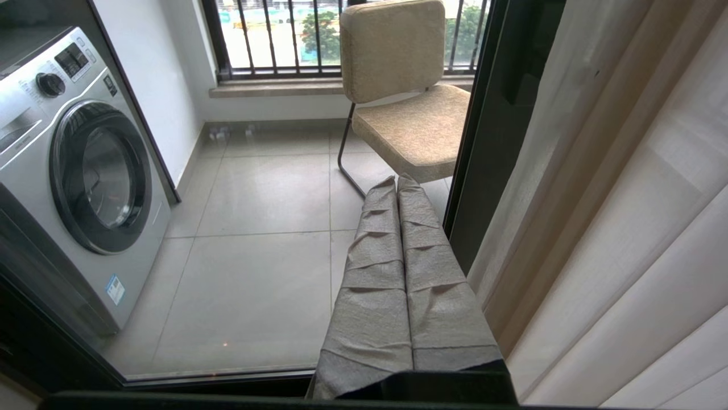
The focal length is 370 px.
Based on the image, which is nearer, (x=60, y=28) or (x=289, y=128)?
(x=60, y=28)

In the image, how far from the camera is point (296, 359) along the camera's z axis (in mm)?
1196

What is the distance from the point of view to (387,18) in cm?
151.5

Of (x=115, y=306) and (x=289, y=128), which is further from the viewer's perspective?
(x=289, y=128)

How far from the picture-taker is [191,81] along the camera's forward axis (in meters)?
1.926

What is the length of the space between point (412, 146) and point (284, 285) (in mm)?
714

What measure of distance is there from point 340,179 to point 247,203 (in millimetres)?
468

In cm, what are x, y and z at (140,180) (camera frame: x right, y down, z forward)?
(-81.4, -9.0, 130.7)

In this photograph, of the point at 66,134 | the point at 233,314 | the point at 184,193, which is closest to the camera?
the point at 66,134

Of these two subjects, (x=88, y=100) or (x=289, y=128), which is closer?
(x=88, y=100)

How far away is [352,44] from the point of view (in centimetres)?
149.0

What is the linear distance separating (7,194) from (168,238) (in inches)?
30.39

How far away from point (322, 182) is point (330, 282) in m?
0.601

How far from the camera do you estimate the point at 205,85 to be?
1960 mm

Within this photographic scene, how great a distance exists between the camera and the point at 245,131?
214.7cm

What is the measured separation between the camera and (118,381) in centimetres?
101.2

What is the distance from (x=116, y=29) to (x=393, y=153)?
1.075 meters

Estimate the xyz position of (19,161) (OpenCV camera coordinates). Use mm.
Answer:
(-800, -101, 832)

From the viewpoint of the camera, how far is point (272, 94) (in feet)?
6.669

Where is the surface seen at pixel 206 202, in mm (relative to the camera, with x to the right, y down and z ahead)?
(-757, -14, 1724)

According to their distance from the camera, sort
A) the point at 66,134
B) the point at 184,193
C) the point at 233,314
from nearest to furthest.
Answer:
the point at 66,134, the point at 233,314, the point at 184,193

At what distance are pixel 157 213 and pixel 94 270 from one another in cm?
44.9

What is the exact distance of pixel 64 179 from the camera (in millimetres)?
938
